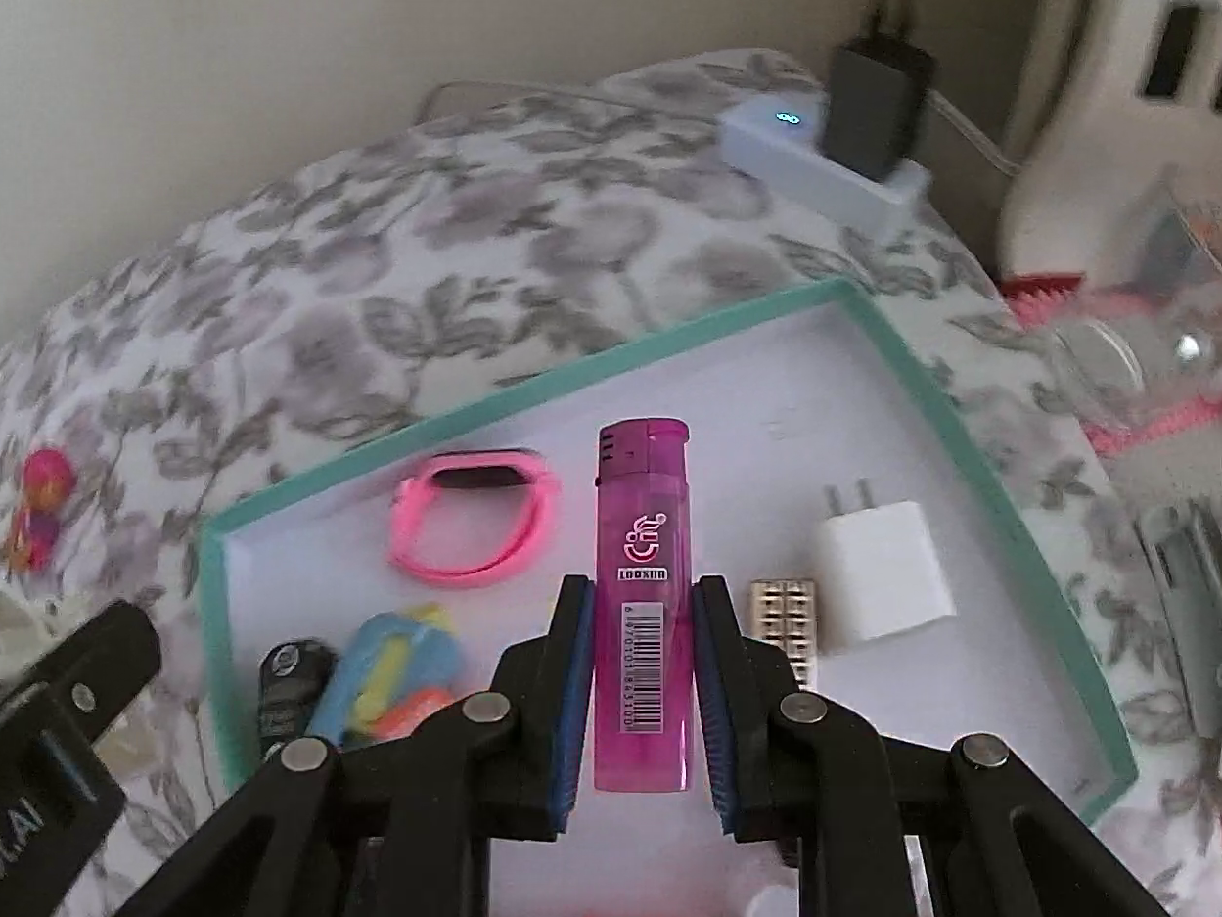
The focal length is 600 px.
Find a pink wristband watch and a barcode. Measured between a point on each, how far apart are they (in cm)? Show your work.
Pink wristband watch: at (508, 468), depth ≈ 21.7 cm
Barcode: at (638, 618), depth ≈ 12.0 cm
Difference across the image ≈ 5.3 cm
Depth difference = 21.7 − 12.0 = 9.7 cm
Straight-line distance = √(difference across the image² + depth difference²) = √(5.3² + 9.7²) = 11.1 cm
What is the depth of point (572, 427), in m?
0.242
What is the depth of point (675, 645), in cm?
11.8
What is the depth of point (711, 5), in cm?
38.6
